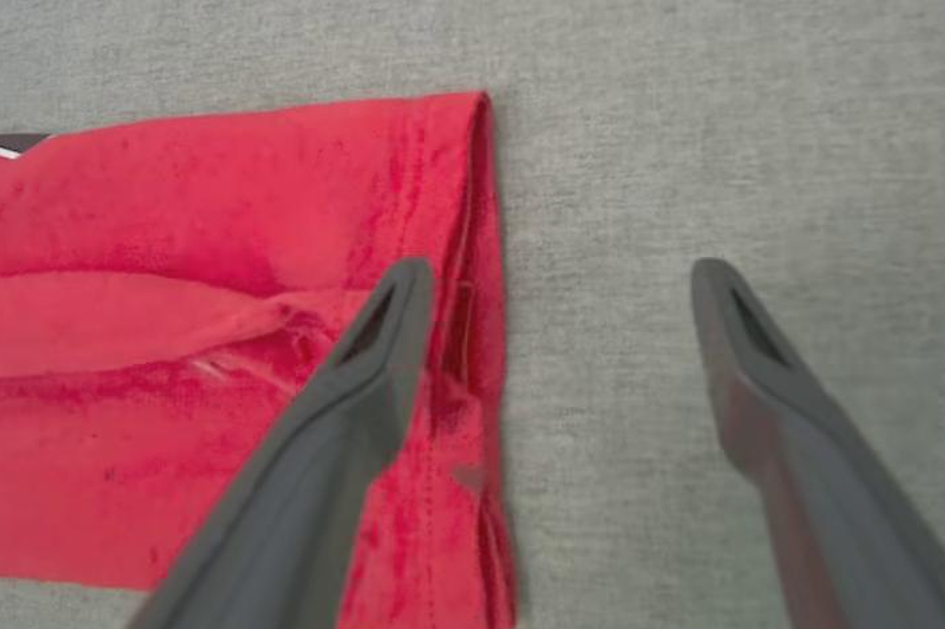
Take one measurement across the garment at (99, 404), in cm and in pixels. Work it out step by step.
Real span ≈ 12.7 cm
Opposite edges: (89, 133), (106, 585)
Span in pixels = √((106 − 89)² + (585 − 133)²) = 452 px
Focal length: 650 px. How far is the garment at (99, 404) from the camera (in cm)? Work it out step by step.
Depth = focal length × real span / span in pixels = 650 × 12.7 / 452 = 18.3 cm
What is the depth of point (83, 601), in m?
0.18
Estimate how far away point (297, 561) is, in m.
0.06
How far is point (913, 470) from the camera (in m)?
0.13
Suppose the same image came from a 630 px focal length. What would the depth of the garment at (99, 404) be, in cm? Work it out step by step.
Depth = focal length × real span / span in pixels = 630 × 12.7 / 452 = 17.7 cm
